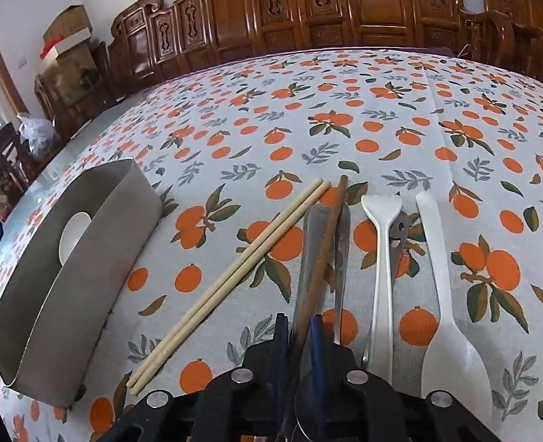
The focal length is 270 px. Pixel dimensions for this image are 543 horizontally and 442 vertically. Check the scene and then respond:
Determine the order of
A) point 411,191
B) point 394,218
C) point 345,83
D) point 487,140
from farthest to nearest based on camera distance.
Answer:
point 345,83 → point 487,140 → point 411,191 → point 394,218

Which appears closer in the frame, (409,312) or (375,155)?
(409,312)

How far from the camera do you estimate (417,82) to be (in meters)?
0.311

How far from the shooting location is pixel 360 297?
0.433 ft

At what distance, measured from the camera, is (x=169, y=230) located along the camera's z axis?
213 mm

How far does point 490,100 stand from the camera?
25.1 centimetres

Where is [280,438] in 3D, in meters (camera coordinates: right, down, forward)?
(0.001, 0.095, 0.092)

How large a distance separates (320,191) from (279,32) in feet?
4.013

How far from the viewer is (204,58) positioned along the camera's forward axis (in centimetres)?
127.0

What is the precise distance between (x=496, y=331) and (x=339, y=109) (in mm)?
264

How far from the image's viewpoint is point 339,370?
0.258 feet

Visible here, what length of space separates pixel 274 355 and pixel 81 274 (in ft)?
0.482

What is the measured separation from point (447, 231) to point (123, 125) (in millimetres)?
643

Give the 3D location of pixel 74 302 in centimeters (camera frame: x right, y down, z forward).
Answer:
(-13.5, 4.9, 14.3)

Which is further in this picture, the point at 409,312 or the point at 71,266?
the point at 71,266

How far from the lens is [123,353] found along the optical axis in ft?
0.478

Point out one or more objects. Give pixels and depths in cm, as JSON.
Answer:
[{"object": "tray", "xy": [93, 268], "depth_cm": 16.1}, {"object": "brown chopstick", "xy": [323, 250], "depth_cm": 15.5}, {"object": "white spoon", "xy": [442, 286], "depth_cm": 11.8}, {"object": "white fork", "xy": [382, 268], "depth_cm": 13.1}]

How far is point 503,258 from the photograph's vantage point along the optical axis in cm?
11.9
